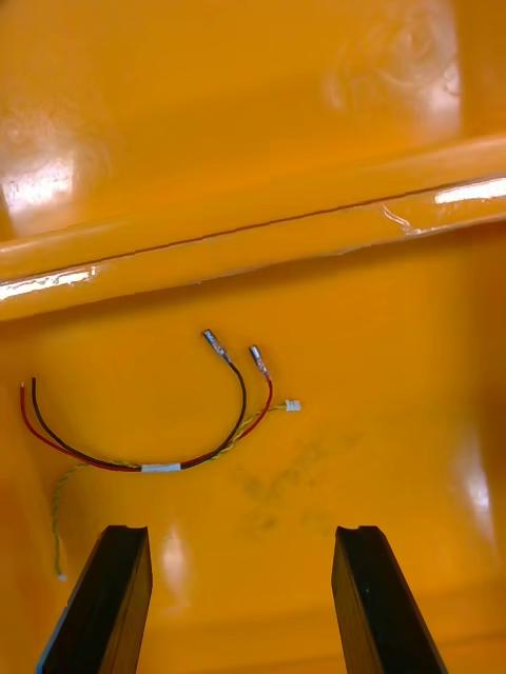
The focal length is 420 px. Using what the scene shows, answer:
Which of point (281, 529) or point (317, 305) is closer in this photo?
point (317, 305)

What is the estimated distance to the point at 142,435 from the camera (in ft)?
0.82

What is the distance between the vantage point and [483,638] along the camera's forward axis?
0.890 feet

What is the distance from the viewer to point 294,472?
0.834 ft

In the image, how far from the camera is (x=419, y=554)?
26.3 centimetres

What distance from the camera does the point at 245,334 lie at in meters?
0.24

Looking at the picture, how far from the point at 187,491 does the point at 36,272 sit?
16.0 cm

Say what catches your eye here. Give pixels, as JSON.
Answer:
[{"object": "cable", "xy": [160, 468]}]

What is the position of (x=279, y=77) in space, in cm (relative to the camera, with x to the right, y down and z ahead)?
(1.8, -13.2, 20.9)

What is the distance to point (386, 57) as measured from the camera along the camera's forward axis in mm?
206

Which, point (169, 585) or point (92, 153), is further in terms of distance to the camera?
point (169, 585)

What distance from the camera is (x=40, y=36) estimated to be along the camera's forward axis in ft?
0.68

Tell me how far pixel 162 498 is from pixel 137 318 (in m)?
0.12

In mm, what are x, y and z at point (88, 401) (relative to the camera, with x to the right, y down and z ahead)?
(-93, 39, 248)

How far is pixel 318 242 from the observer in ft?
0.53

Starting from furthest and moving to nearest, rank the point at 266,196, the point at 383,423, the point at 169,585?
the point at 169,585 → the point at 383,423 → the point at 266,196

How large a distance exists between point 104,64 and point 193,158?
63 millimetres

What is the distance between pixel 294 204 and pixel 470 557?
0.824 ft
